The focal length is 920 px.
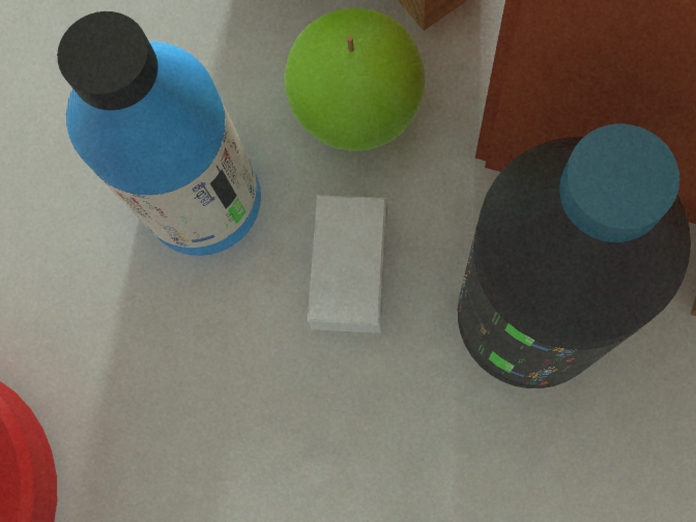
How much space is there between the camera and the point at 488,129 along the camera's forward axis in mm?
413

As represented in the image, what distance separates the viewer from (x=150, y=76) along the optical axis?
312mm

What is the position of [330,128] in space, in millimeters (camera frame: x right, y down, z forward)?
(-8, -59, 414)

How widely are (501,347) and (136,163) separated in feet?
0.50

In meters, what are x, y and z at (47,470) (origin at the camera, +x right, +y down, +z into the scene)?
(-0.132, 0.092, 0.411)

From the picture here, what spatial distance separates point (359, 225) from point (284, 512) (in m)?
0.13

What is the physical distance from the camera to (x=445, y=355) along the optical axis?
42.7 cm

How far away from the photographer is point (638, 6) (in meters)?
0.28

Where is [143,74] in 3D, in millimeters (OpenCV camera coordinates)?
(-67, -62, 307)

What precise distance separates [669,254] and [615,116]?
0.303ft

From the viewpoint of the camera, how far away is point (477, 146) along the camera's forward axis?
43.5cm

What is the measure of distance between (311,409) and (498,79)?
0.17 meters

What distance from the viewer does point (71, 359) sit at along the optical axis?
438 millimetres

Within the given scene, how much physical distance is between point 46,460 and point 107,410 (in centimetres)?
3.4

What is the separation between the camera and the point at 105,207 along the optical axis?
0.46 m

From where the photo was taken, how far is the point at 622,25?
0.965 feet

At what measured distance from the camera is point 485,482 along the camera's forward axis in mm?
411
